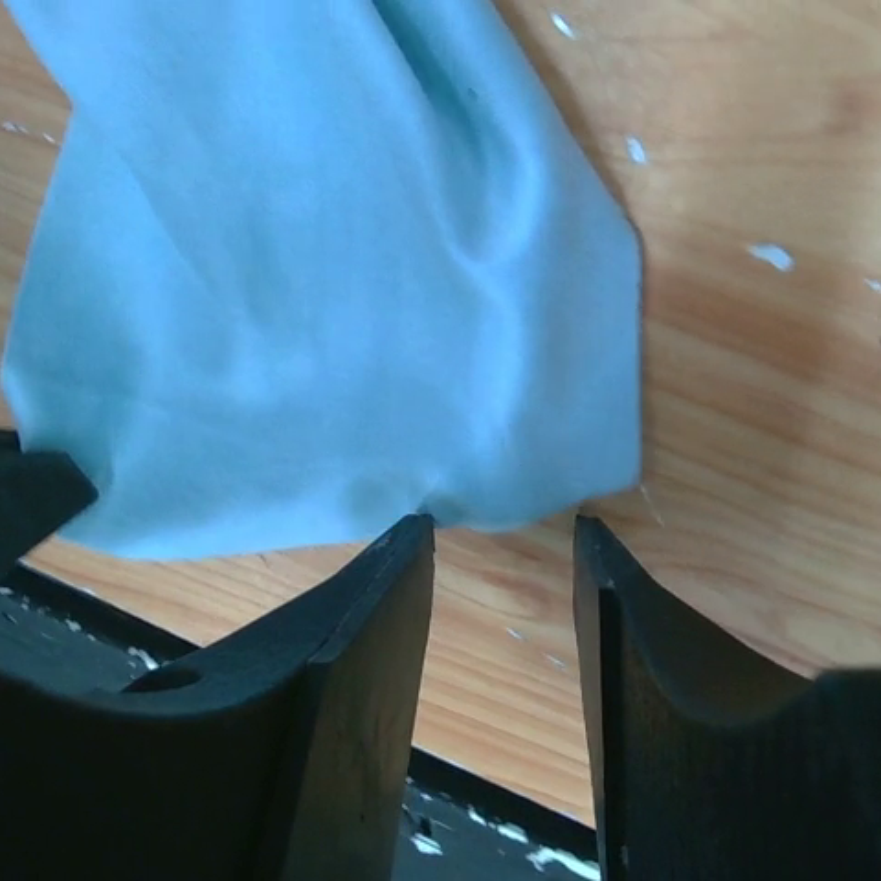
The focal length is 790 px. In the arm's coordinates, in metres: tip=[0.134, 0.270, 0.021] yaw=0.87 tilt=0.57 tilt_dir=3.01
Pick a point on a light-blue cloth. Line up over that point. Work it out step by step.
Light-blue cloth: pixel (320, 353)
Spot straight below the gripper: (504, 535)
Gap right in the image: about -0.035 m
Gap up in the image: about 0.033 m
Image right, in the arm's axes = (cos(yaw), sin(yaw)) = (cos(0.87), sin(0.87)) = (0.645, 0.764)
Image up, in the arm's axes = (-sin(yaw), cos(yaw)) = (-0.764, 0.645)
Move = gap right * image right + gap up * image up = -0.035 * (0.645, 0.764) + 0.033 * (-0.764, 0.645) = (-0.048, -0.005) m
New position = tip + move = (0.134, 0.270) + (-0.048, -0.005) = (0.086, 0.265) m
Length of the move = sqrt((-0.048)^2 + (-0.005)^2) = 0.048 m
Lined up before moving (within 0.02 m)? 0.048 >= 0.02, so no
